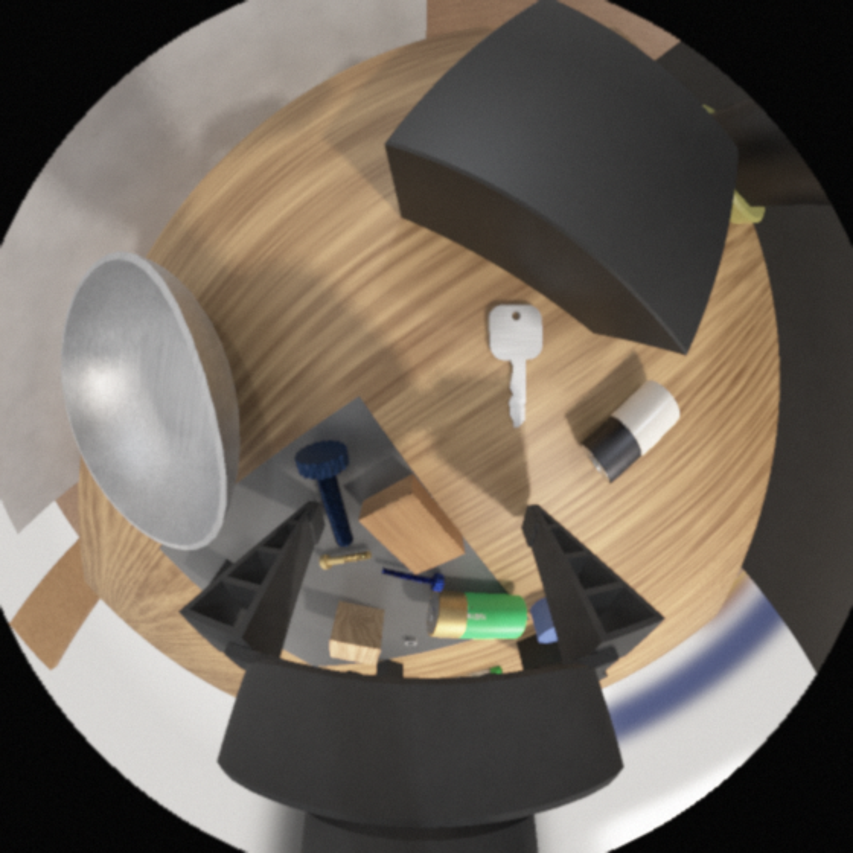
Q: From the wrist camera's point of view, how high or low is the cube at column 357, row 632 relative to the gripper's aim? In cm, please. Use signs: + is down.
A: 9.4
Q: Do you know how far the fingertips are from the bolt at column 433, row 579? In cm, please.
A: 5.1
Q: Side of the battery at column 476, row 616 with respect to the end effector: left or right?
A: right
